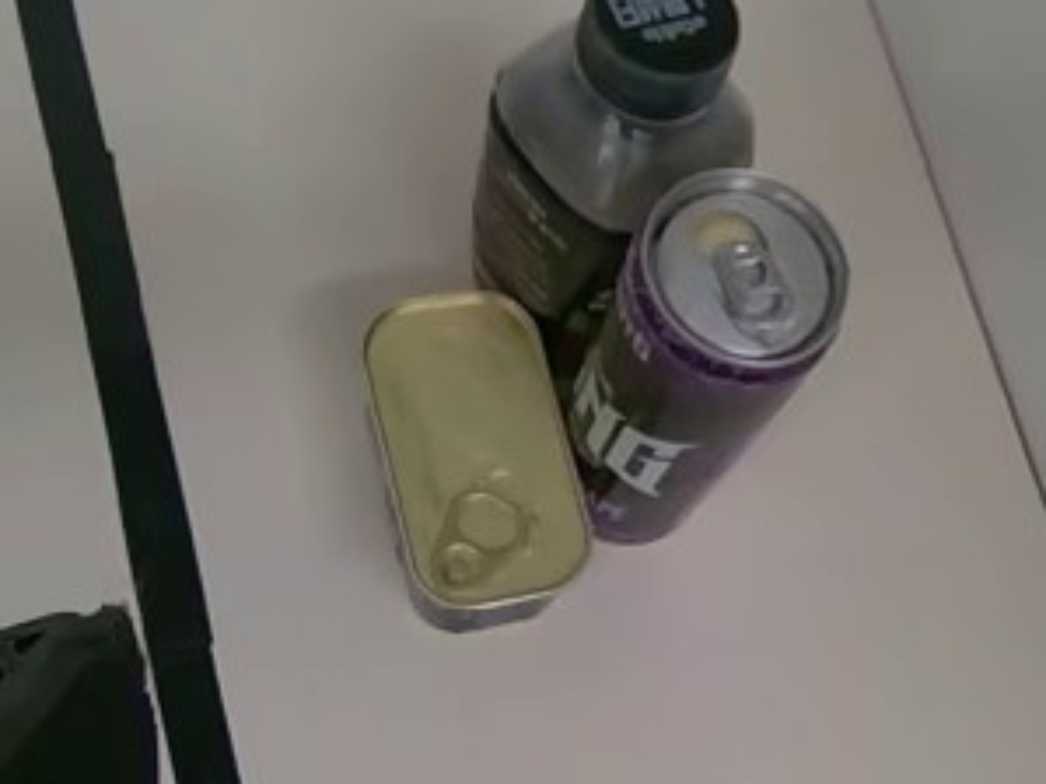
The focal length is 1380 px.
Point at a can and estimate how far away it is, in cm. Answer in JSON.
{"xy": [736, 274], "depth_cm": 34.5}
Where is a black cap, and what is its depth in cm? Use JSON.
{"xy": [659, 29], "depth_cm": 34.2}
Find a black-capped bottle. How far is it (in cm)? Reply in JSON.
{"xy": [613, 110], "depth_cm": 35.6}
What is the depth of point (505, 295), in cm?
43.8
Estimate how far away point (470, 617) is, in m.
0.428
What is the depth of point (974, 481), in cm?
52.0
